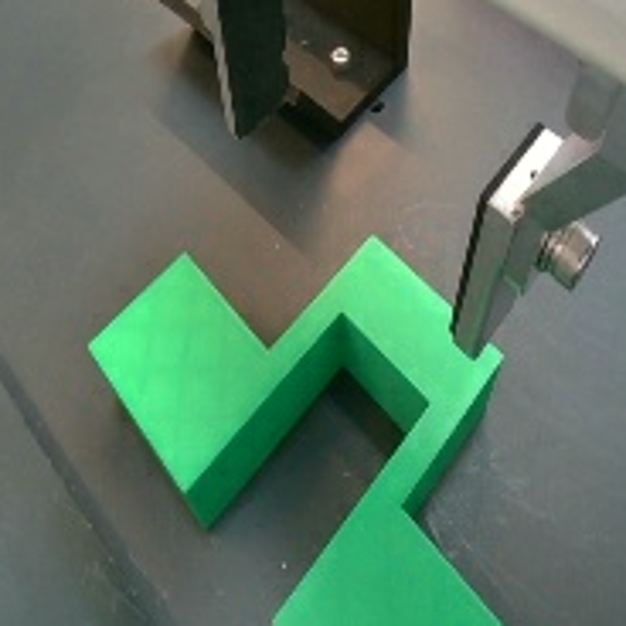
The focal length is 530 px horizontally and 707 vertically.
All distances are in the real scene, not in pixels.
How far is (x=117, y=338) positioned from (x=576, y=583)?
17.3 cm

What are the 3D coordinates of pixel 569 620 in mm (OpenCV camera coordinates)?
(85, 76, 171)

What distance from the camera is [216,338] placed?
19.2 cm

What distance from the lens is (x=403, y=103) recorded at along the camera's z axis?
28.5 cm

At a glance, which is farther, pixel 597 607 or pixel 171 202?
pixel 171 202

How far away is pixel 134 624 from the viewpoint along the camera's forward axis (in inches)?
6.66

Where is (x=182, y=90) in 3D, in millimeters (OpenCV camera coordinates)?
(-74, -95, 302)

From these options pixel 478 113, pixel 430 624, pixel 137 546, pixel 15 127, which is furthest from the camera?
pixel 15 127

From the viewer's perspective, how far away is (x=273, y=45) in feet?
0.556

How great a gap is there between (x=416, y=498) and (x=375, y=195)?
120 millimetres

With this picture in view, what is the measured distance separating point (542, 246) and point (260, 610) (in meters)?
0.128

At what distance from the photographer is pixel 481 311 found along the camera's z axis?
0.131 m

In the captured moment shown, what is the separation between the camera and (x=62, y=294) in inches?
9.63

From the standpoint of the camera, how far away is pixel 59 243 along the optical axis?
258mm

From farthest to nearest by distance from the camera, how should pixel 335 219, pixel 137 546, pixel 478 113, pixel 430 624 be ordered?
pixel 478 113 → pixel 335 219 → pixel 137 546 → pixel 430 624

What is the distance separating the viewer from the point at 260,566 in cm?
18.6

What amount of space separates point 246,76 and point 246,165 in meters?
0.106

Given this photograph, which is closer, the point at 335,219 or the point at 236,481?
the point at 236,481

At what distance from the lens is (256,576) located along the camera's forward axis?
0.607 feet

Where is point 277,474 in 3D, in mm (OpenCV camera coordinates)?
(-13, 46, 200)

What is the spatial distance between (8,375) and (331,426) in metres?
0.139

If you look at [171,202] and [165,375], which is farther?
[171,202]

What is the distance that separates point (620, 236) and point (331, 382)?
0.467 feet
